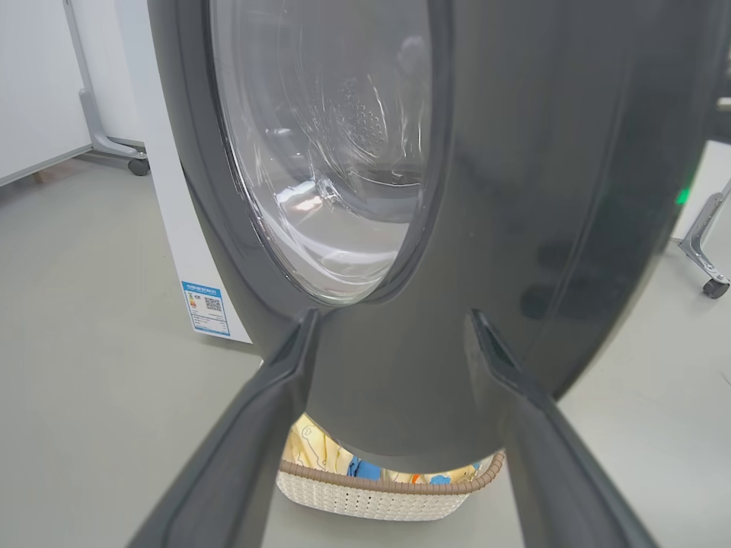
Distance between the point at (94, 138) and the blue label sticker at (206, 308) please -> Around 0.922 meters
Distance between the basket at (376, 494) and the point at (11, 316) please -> Around 0.738 meters
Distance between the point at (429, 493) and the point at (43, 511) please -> Around 0.461 meters
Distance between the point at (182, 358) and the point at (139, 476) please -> Around 0.193 meters
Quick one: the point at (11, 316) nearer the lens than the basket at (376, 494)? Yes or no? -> No
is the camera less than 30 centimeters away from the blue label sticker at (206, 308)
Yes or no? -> No
